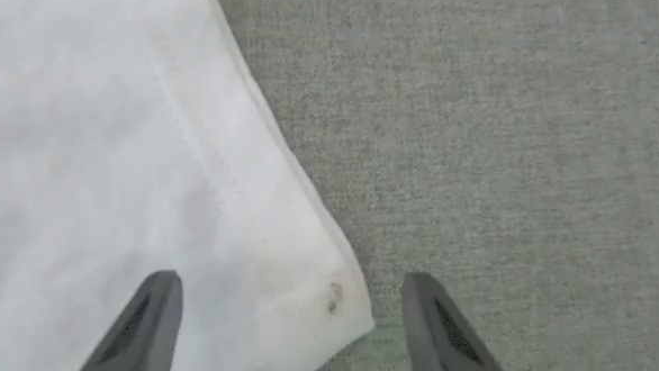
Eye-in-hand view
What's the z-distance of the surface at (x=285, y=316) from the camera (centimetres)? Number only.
11.9

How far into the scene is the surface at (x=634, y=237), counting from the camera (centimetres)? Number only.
13.7

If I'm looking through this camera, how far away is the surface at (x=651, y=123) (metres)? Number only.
0.145

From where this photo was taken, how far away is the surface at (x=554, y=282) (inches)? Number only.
5.2

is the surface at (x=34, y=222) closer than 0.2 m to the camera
Yep.

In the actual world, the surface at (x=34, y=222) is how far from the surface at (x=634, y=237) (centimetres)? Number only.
13.9

